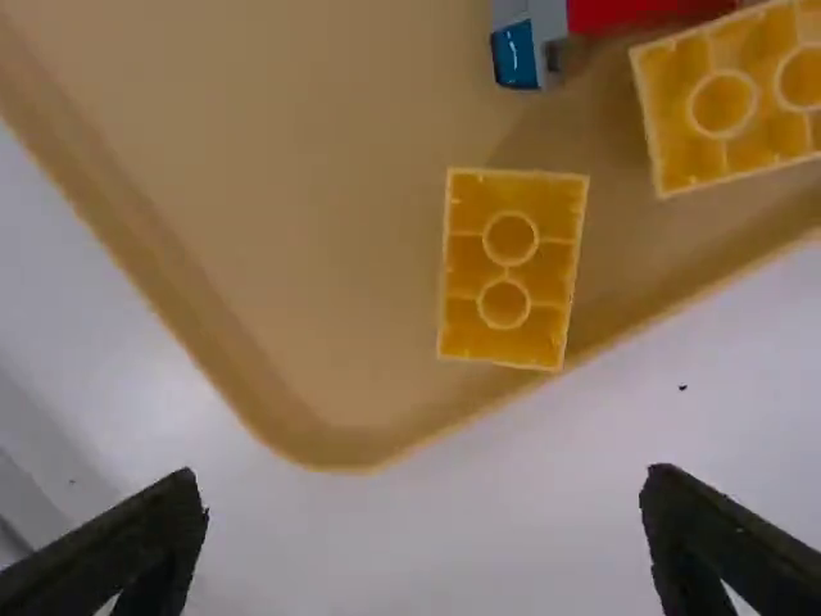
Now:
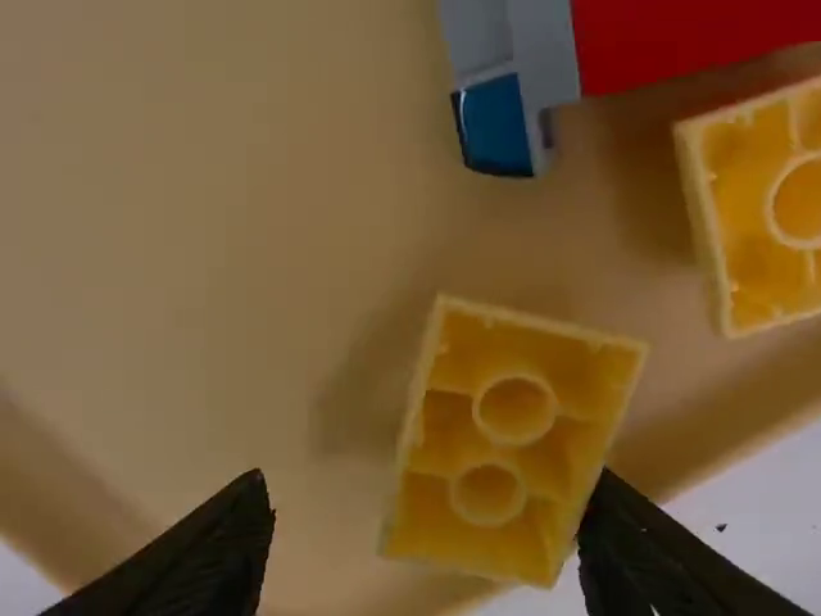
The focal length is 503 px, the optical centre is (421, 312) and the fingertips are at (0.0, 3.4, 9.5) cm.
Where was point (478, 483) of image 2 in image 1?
[493, 301]
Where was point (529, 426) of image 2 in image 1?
[523, 251]
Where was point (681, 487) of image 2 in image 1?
[644, 324]
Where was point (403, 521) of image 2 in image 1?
[450, 334]
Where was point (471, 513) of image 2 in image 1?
[495, 322]
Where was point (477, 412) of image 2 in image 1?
[487, 246]
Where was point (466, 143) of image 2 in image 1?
[497, 66]
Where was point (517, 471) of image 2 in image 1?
[520, 285]
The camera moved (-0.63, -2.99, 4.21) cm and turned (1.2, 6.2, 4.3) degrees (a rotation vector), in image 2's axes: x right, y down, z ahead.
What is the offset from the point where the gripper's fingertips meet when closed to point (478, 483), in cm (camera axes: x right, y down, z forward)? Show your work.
Match in image 1: (493, 301)
Lens distortion: small
Without the rotation = (493, 301) rotated by (-1.2, -6.2, -4.3) degrees = (438, 308)
Shift in y = 308 - 483 = -175 px
Pixels from centre = 308 - 312 = -4 px
Depth = (focal length × move down - pixels from centre × move ahead) / shift = (503 × (-2.99) - (-4) × 4.21) / (-175) = (-1503.97 - (-16.84)) / (-175) = -1487.13 / (-175) = 8.5 cm
Right of the camera = (x - centre x) × depth / focal length = (478 - 421) × 8.5 / 503 = 1.0 cm
Down from the camera = (y - centre y) × depth / focal length = (483 - 312) × 8.5 / 503 = 2.9 cm
From the fingertips = (right, down, depth) - fingertips = (1.0, 2.9, 8.5) - (0.0, 3.4, 9.5) = (1.0, -0.5, -1.0) cm
Is that point where the fingertips would close? yes
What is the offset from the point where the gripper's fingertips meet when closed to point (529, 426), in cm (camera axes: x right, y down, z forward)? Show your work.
Match in image 1: (523, 251)
Lens distortion: small
Without the rotation = (523, 251) rotated by (-1.2, -6.2, -4.3) degrees = (463, 257)
Shift in y = 257 - 426 = -169 px
Pixels from centre = 257 - 312 = -55 px
Depth = (focal length × move down - pixels from centre × move ahead) / shift = (503 × (-2.99) - (-55) × 4.21) / (-169) = (-1503.97 - (-231.55)) / (-169) = -1272.42 / (-169) = 7.5 cm
Right of the camera = (x - centre x) × depth / focal length = (529 - 421) × 7.5 / 503 = 1.6 cm
Down from the camera = (y - centre y) × depth / focal length = (426 - 312) × 7.5 / 503 = 1.7 cm
From the fingertips = (right, down, depth) - fingertips = (1.6, 1.7, 7.5) - (0.0, 3.4, 9.5) = (1.6, -1.7, -2.0) cm
Is that point where the fingertips would close? no
